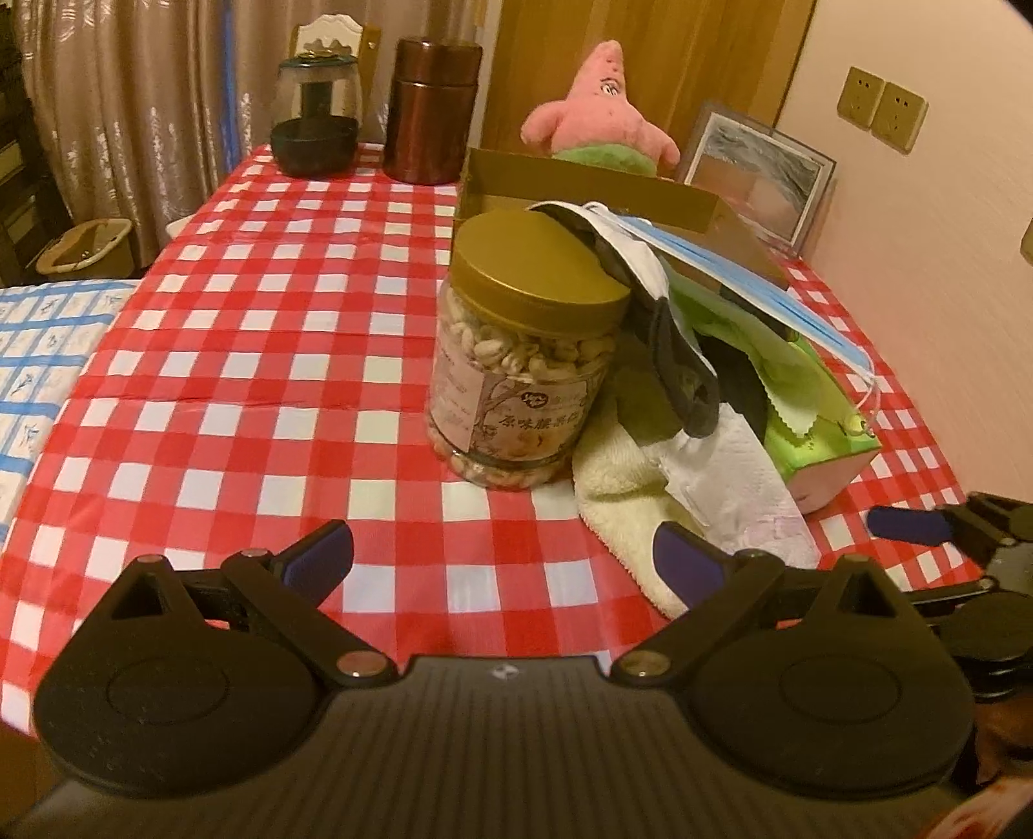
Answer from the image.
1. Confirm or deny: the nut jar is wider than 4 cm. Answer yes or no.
yes
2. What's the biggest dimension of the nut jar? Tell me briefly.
Around 16 cm, longest side.
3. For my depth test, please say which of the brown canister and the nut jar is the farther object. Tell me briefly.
Farther: the brown canister
